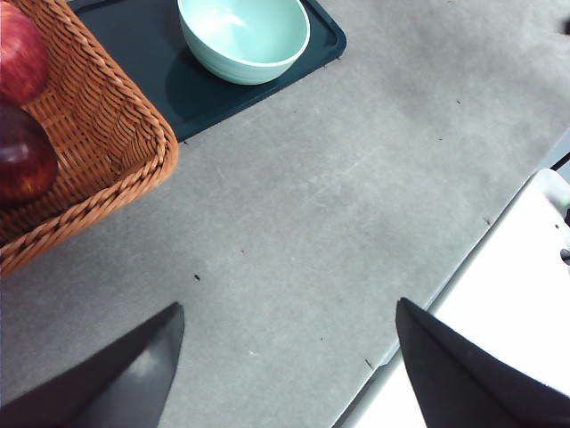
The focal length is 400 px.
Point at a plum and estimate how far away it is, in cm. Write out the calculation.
Position in the image: (22, 156)
Edges: (29, 113), (29, 200)
Size in pixels = 200 - 113 = 87 px
True size ≈ 5.7 cm
Distance = focal length · true size / size in pixels = 400 · 5.7 / 87 = 26.2 cm
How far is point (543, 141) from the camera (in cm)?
54.0
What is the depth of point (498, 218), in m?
0.459
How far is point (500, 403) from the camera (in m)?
0.071
